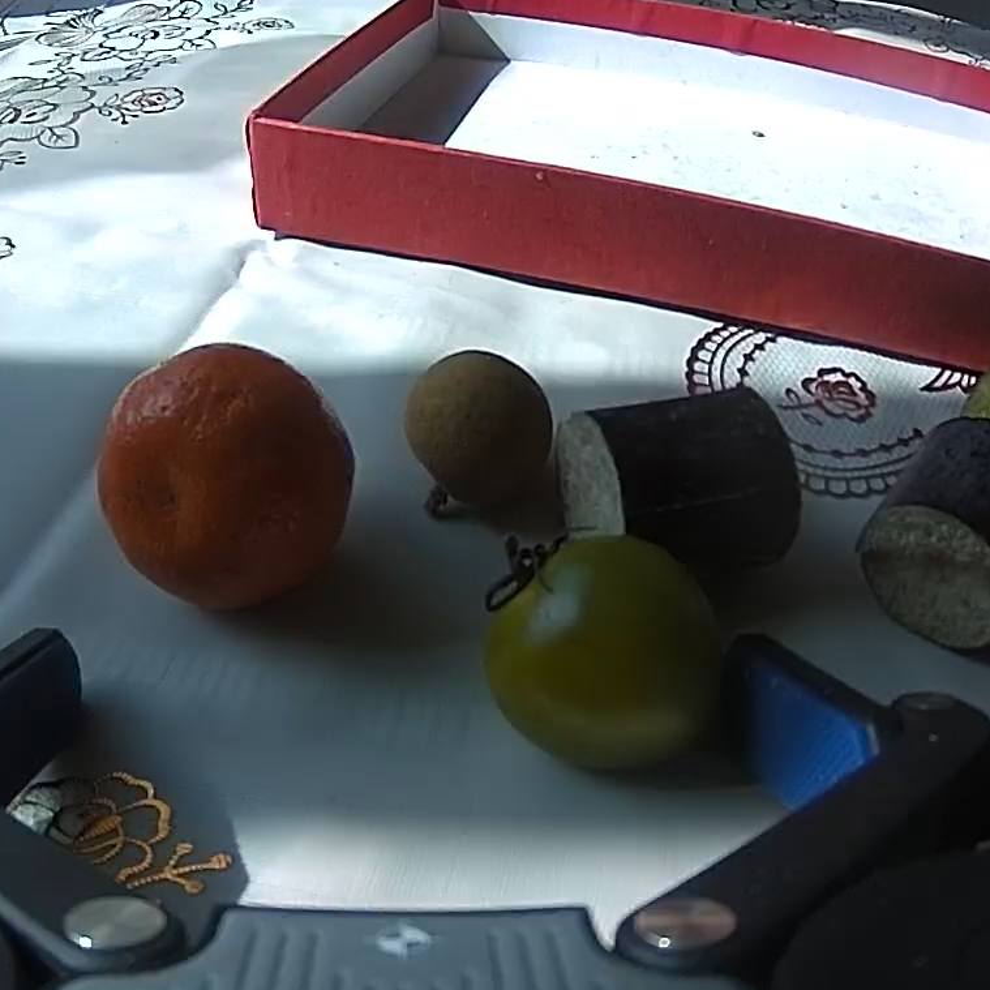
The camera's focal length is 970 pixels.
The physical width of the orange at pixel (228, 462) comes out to 4.1 centimetres.
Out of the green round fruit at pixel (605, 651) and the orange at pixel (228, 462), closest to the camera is the green round fruit.
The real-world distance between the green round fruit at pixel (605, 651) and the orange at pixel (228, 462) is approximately 6.3 centimetres.
